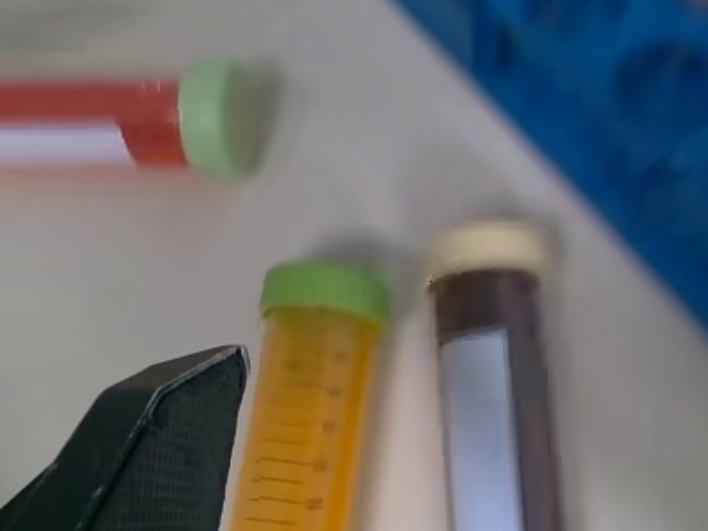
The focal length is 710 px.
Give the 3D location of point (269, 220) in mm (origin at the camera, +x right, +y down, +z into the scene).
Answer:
(-25, -13, 219)

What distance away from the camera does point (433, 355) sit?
196mm

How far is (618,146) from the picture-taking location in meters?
0.18

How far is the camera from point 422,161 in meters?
0.22

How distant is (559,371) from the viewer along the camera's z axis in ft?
0.62

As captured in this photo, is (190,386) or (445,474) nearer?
(190,386)

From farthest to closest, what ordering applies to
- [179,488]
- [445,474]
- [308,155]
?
[308,155] → [445,474] → [179,488]

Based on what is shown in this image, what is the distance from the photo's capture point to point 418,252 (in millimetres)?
209

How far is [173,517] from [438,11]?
0.610 ft

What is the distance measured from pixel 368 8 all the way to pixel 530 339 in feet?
0.44

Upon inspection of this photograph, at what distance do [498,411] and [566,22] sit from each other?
104 mm

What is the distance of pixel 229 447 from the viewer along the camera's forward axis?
0.314 feet

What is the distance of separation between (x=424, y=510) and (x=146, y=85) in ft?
0.47

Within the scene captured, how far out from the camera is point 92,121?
0.21 meters

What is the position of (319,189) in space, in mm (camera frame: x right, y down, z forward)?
(-10, -23, 221)

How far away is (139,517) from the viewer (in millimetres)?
67

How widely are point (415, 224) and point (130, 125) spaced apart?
8.6 centimetres

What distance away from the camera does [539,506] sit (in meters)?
0.16

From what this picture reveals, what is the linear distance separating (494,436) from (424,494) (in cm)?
3.1

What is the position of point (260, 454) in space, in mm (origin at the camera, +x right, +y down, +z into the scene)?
(-22, 45, 170)

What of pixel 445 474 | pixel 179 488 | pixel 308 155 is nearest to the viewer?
pixel 179 488

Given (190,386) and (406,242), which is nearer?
(190,386)
